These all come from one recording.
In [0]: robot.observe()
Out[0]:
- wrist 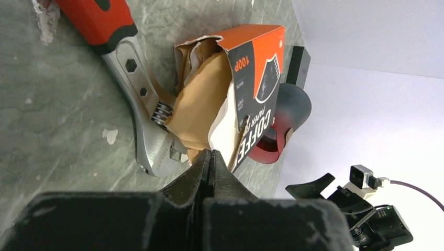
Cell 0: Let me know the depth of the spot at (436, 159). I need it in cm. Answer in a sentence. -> The estimated depth of the spot at (436, 159) from the camera is 72.2 cm.
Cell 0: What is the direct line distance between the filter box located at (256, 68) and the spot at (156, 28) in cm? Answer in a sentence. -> Measured point to point, the filter box located at (256, 68) and the spot at (156, 28) are 9.3 cm apart.
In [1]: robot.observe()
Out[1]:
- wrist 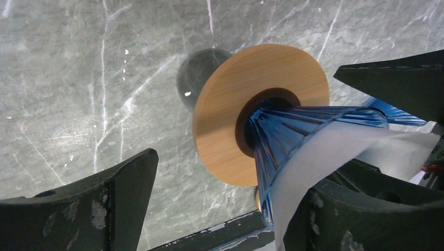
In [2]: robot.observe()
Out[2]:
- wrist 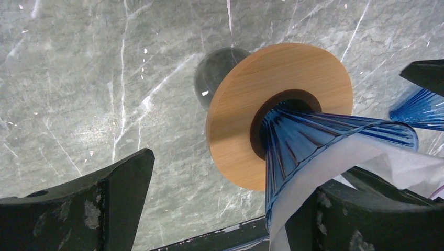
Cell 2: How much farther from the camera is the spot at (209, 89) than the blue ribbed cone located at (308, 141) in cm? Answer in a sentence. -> The camera's distance to the spot at (209, 89) is greater than its distance to the blue ribbed cone located at (308, 141) by 17.9 cm.
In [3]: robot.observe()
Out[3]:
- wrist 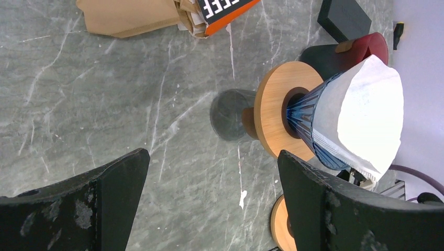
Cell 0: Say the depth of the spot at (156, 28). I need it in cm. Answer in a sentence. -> The estimated depth of the spot at (156, 28) from the camera is 16.5 cm.
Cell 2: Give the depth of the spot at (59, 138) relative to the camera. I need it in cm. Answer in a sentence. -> The range from the camera to the spot at (59, 138) is 26.3 cm.
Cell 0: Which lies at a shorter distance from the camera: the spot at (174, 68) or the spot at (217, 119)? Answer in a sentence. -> Looking at the spot at (174, 68) and the spot at (217, 119), the camera sits closer to the spot at (217, 119).
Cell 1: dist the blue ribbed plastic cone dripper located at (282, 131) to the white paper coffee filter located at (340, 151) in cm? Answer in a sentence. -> The blue ribbed plastic cone dripper located at (282, 131) and the white paper coffee filter located at (340, 151) sit about 4.2 cm from each other.
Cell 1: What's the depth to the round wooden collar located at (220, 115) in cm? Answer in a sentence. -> The z-distance from the camera to the round wooden collar located at (220, 115) is 15.9 cm.
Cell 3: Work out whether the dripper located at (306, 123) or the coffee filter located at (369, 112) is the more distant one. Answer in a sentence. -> Comparing how far the dripper located at (306, 123) and the coffee filter located at (369, 112) are from the camera, the farther is the dripper.
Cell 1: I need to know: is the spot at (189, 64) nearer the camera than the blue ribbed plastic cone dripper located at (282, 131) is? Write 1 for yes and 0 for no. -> 0
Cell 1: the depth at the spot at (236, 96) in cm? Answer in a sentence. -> Along the camera's viewing axis, the spot at (236, 96) is 15.8 cm out.
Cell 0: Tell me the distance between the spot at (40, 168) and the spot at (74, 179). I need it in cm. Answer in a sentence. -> Taking depth into account, the spot at (40, 168) and the spot at (74, 179) are 2.2 cm apart.
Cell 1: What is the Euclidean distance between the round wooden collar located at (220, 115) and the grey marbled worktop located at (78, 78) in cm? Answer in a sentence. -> In the real scene, the round wooden collar located at (220, 115) and the grey marbled worktop located at (78, 78) are separated by 17.9 cm, point to point.
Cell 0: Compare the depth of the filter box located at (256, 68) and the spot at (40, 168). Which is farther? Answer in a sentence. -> Seen from the camera, of the filter box located at (256, 68) and the spot at (40, 168) the further one is the filter box located at (256, 68).
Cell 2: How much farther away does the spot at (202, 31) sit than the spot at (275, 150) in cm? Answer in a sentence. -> The spot at (202, 31) is farther from the camera than the spot at (275, 150) by 12.3 cm.
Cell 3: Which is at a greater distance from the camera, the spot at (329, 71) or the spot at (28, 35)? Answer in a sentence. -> Out of the spot at (329, 71) and the spot at (28, 35), the one further from the camera is the spot at (329, 71).
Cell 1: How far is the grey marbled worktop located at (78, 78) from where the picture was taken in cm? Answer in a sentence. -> The distance between the camera and the grey marbled worktop located at (78, 78) comes out to 24.1 cm.
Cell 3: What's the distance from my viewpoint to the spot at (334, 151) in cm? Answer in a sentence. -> The picture puts the spot at (334, 151) at a depth of 18.9 cm.
